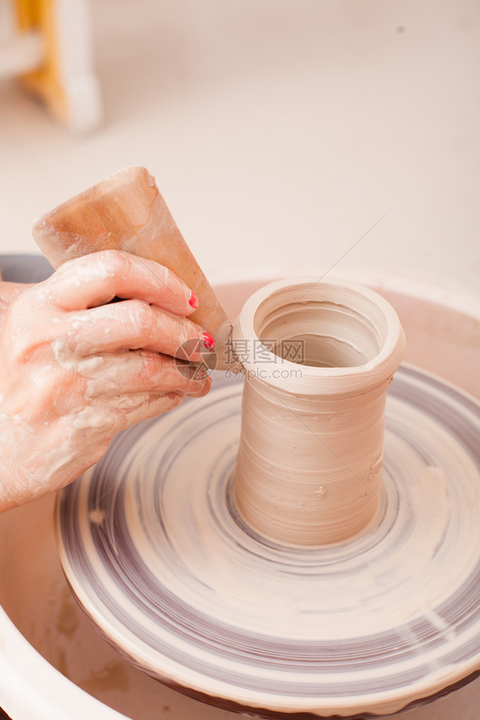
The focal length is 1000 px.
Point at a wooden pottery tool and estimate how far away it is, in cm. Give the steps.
Location: (133, 233)
Edges: (72, 197), (231, 324)
Size in the image = √((231 - 72)² + (324 - 197)²) = 203 px
True size ≈ 10.0 cm
Distance from the camera = focal length · true size / size in the image = 1000 · 10.0 / 203 = 49.3 cm
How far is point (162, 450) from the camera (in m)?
0.618
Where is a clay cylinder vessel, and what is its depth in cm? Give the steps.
Location: (313, 409)
Edges: (302, 543), (324, 282)
Size in the image = √((324 - 302)² + (543 - 282)²) = 262 px
True size ≈ 14.0 cm
Distance from the camera = focal length · true size / size in the image = 1000 · 14.0 / 262 = 53.4 cm
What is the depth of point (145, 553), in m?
0.549
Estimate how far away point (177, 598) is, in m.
0.527
